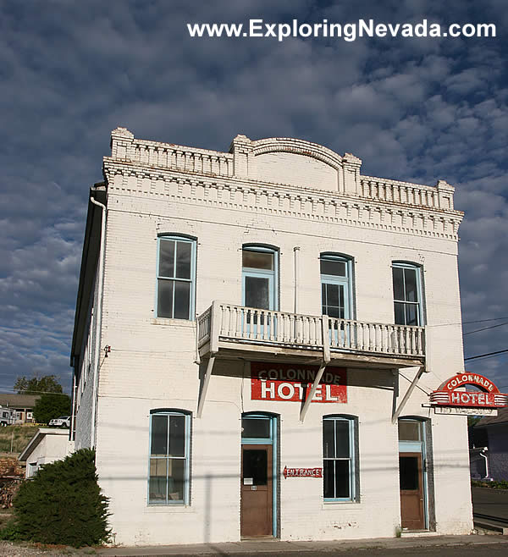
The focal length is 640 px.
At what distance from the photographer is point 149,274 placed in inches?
651

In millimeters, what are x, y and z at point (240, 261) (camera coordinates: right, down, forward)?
(-356, -470, 17422)

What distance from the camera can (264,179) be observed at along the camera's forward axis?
18422mm

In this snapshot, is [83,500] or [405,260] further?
[405,260]

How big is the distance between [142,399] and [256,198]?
6.36m

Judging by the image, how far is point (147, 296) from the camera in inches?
645

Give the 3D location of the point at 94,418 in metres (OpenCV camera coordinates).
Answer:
(-3.90, 3.42, 15.71)

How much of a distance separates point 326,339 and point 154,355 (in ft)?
14.1

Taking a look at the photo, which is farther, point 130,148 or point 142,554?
point 130,148

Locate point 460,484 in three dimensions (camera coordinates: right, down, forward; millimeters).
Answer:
(5832, 5832, 18188)

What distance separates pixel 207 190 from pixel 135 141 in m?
2.30

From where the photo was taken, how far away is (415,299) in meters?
19.3

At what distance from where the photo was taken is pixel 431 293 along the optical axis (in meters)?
19.3

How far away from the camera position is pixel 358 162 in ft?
63.8

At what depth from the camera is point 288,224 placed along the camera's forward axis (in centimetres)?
1825

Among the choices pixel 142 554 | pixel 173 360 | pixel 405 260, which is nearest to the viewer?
pixel 142 554

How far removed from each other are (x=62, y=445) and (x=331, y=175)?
656 inches

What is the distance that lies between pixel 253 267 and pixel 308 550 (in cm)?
738

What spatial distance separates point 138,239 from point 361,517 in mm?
9321

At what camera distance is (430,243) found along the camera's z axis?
1975cm

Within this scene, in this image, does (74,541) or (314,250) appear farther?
(314,250)

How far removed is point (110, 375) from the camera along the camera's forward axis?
1555cm

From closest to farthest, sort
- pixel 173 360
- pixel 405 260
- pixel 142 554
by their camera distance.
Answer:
pixel 142 554 < pixel 173 360 < pixel 405 260
